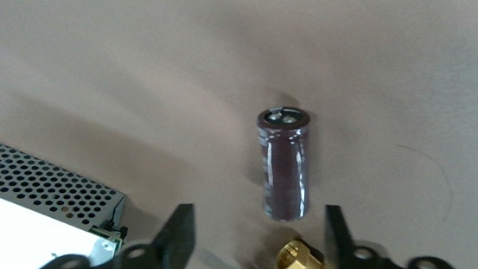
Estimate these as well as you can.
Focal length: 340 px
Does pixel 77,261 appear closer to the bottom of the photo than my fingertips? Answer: Yep
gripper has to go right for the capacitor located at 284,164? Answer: Yep
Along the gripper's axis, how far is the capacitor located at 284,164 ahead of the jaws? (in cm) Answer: 2.1 cm
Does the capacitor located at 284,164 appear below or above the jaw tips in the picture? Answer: Above
